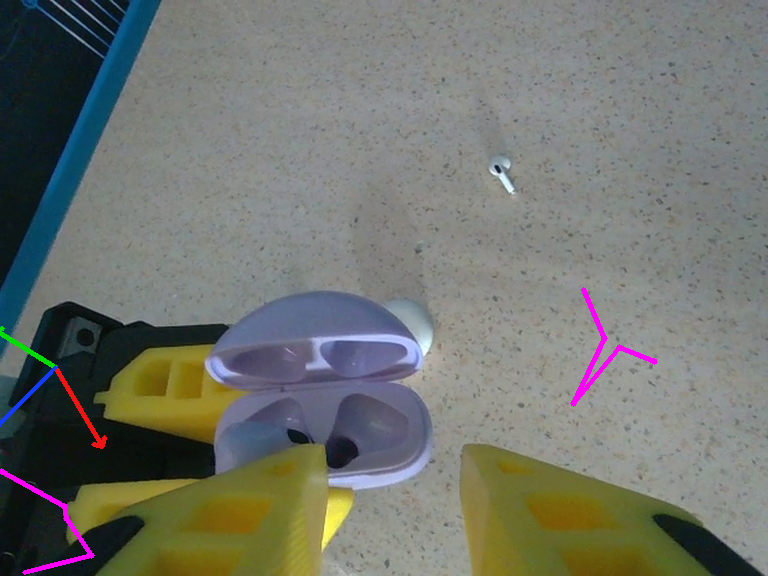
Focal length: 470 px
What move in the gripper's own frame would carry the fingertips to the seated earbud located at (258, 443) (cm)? 2.7 left, 0.3 up, 0.3 forward
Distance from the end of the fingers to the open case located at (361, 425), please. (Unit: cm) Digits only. 1.4
